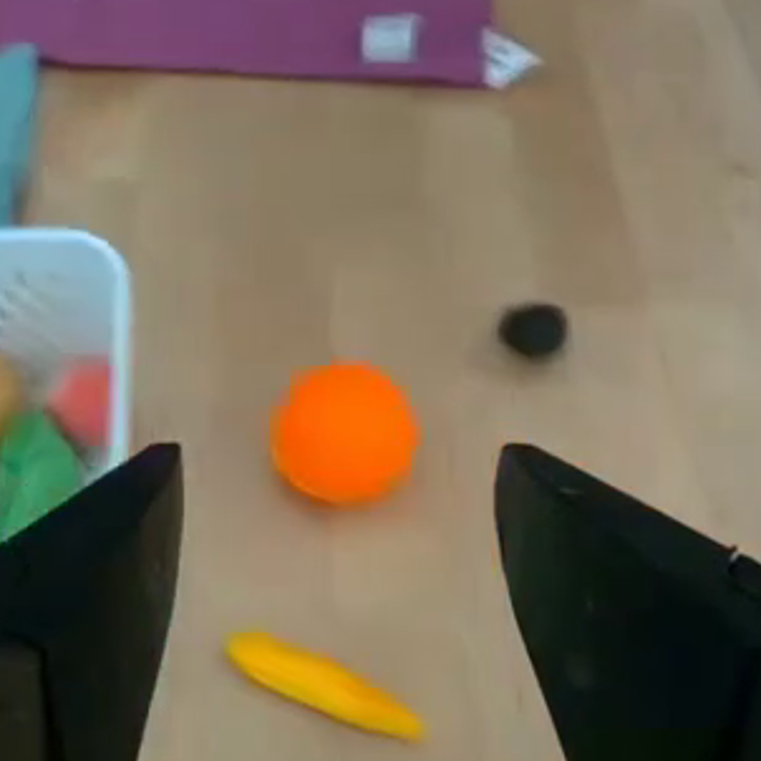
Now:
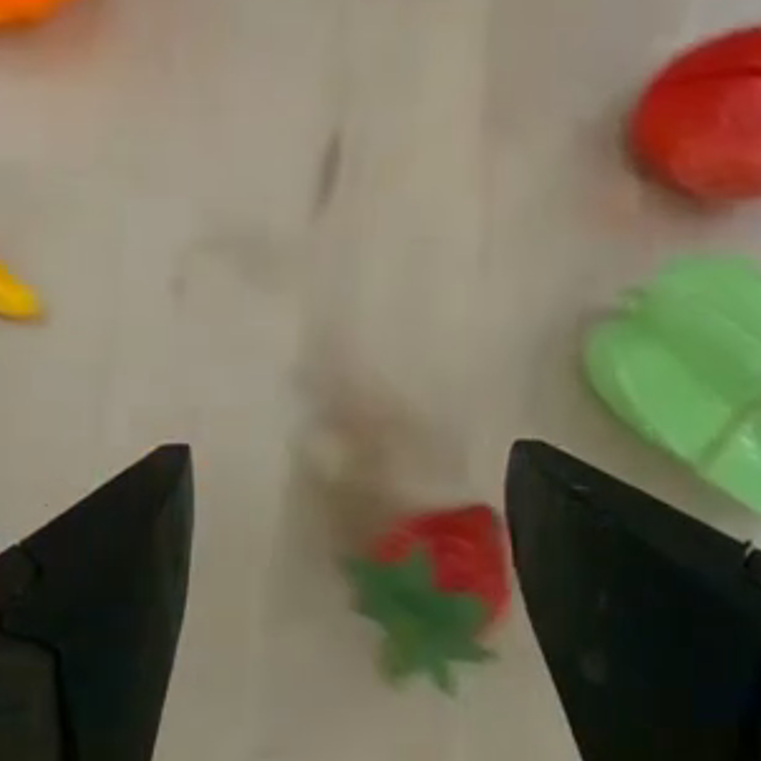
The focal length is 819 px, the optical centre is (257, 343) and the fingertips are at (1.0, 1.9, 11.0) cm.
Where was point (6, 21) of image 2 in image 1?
[354, 500]
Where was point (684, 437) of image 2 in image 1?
out of view
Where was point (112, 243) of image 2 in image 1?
[460, 666]
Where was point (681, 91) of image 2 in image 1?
out of view
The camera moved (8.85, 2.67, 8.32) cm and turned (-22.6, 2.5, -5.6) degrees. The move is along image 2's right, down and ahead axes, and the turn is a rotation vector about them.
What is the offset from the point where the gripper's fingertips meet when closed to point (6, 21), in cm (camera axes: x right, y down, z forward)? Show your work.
In image 1: (354, 500)
Lens distortion: small
Corrected for the turn = (354, 500) rotated by (22.6, -2.5, 5.6) degrees = (318, 180)
Parallax in x = 318 - 6 = 312 px
Pixels from centre = 318 - 257 = 61 px
Depth = (focal length · move right - pixels from centre · move ahead) / parallax = (819 · 8.85 - 61 · 8.32) / 312 = (7248.15 - 507.52) / 312 = 6740.63 / 312 = 21.6 cm
Right of the camera = (x - centre x) · depth / focal length = (6 - 257) · 21.6 / 819 = -6.6 cm
Down from the camera = (y - centre y) · depth / focal length = (21 - 343) · 21.6 / 819 = -8.5 cm
Offset = (right, down, depth) - fingertips = (-6.6, -8.5, 21.6) - (1.0, 1.9, 11.0) = (-7.6, -10.4, 10.6) cm
Is that point where the fingertips would close? no
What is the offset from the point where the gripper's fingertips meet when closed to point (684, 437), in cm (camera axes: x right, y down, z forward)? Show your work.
In image 1: out of view, so can't triangulate
Depth by eye ≈ 18.9 cm
Right of the camera = (x - centre x) · depth / focal length = (684 - 257) · 18.9 / 819 = 9.9 cm
Down from the camera = (y - centre y) · depth / focal length = (437 - 343) · 18.9 / 819 = 2.2 cm
Offset = (right, down, depth) - fingertips = (9.9, 2.2, 18.9) - (1.0, 1.9, 11.0) = (8.9, 0.3, 7.9) cm
Is that point where the fingertips would close? no
